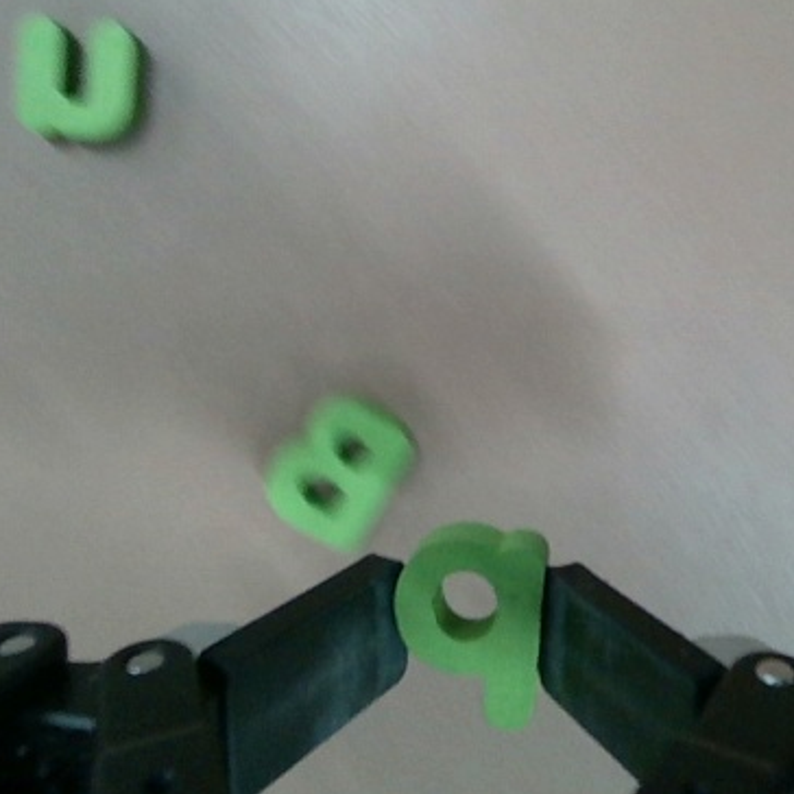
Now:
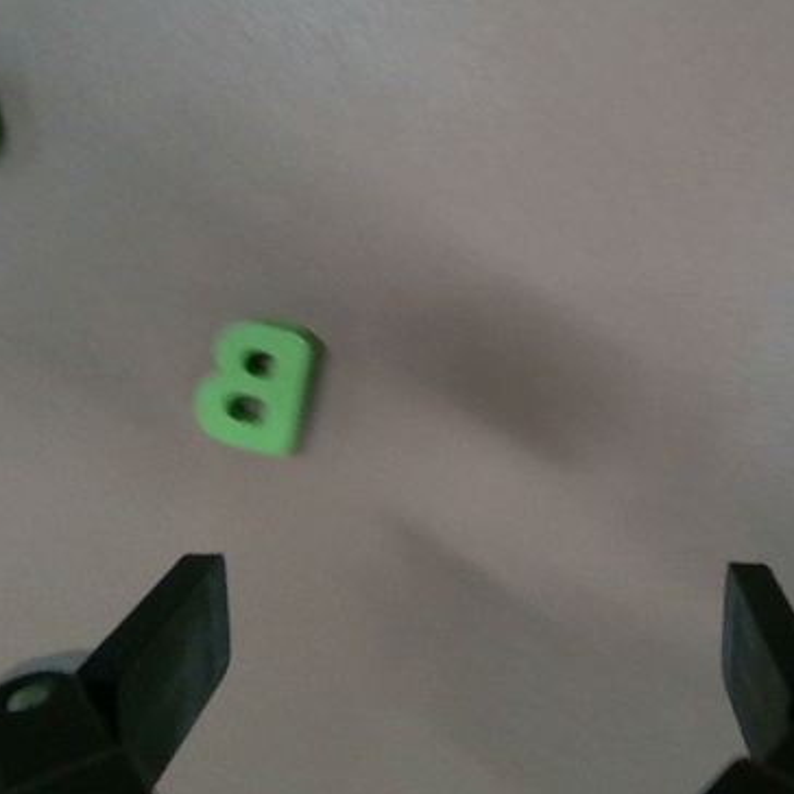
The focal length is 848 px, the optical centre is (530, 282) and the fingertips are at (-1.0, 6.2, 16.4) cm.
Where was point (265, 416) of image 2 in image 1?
[339, 506]
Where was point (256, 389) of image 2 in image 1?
[339, 476]
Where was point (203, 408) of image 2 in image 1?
[278, 483]
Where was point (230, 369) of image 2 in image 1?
[319, 449]
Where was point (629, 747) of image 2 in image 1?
out of view
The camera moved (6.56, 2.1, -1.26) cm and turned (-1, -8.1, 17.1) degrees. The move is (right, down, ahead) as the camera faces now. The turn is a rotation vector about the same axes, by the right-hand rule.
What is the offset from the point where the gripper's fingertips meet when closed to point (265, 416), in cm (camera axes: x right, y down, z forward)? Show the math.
In image 1: (339, 506)
Lens distortion: small
Without the rotation = (339, 506) rotated by (1, 8.1, -17.1) degrees = (531, 515)
Shift in x = 531 - 265 = 266 px
Pixels from centre = 531 - 530 = 1 px
Depth = (focal length · move right - pixels from centre · move ahead) / shift = (848 · 6.56 - 1 · (-1.26)) / 266 = (5562.88 - (-1.26)) / 266 = 5564.14 / 266 = 20.9 cm
Right of the camera = (x - centre x) · depth / focal length = (265 - 530) · 20.9 / 848 = -6.5 cm
Down from the camera = (y - centre y) · depth / focal length = (416 - 282) · 20.9 / 848 = 3.3 cm
From the fingertips = (right, down, depth) - fingertips = (-6.5, 3.3, 20.9) - (-1.0, 6.2, 16.4) = (-5.5, -2.9, 4.5) cm
Between the fingers? no
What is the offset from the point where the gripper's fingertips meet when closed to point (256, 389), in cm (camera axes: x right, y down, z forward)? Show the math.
In image 1: (339, 476)
Lens distortion: small
Without the rotation = (339, 476) rotated by (1, 8.1, -17.1) degrees = (522, 487)
Shift in x = 522 - 256 = 266 px
Pixels from centre = 522 - 530 = -8 px
Depth = (focal length · move right - pixels from centre · move ahead) / shift = (848 · 6.56 - (-8) · (-1.26)) / 266 = (5562.88 - 10.08) / 266 = 5552.8 / 266 = 20.9 cm
Right of the camera = (x - centre x) · depth / focal length = (256 - 530) · 20.9 / 848 = -6.8 cm
Down from the camera = (y - centre y) · depth / focal length = (389 - 282) · 20.9 / 848 = 2.6 cm
From the fingertips = (right, down, depth) - fingertips = (-6.8, 2.6, 20.9) - (-1.0, 6.2, 16.4) = (-5.8, -3.6, 4.5) cm
Between the fingers? no
